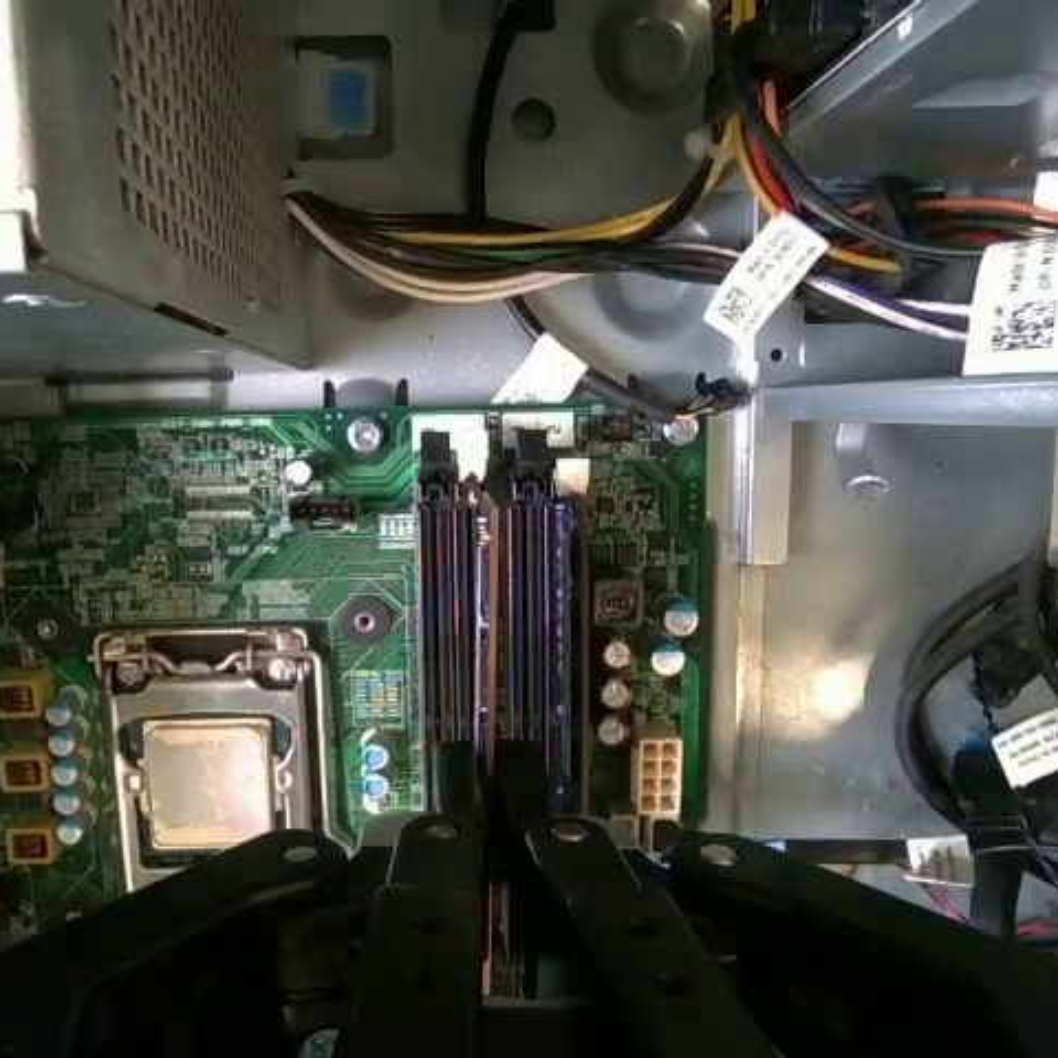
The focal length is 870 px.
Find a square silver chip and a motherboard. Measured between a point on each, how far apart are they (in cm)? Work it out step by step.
Square silver chip: pixel (210, 772), depth: about 20.6 cm
Motherboard: pixel (38, 660), depth: about 20.7 cm
Gap across the image: about 4.9 cm
Depth gap = 20.7 - 20.6 = 0.1 cm
Total distance = sqrt(gap across the image^2 + depth gap^2) = sqrt(4.9^2 + 0.1^2) = 4.9 cm
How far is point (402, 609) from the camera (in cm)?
20.5
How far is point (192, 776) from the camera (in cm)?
20.6
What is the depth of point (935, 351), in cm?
20.2
